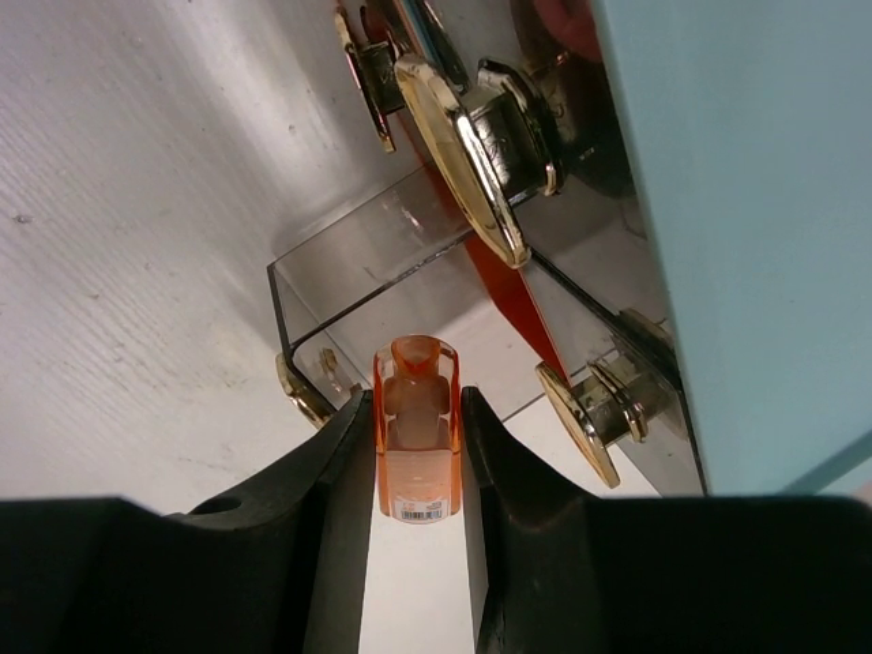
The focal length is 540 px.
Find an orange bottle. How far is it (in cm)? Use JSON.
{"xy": [416, 374], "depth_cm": 13.6}
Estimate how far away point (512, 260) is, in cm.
9.8
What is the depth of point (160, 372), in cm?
21.5
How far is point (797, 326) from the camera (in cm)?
9.7
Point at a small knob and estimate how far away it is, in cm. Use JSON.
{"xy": [609, 405], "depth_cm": 13.3}
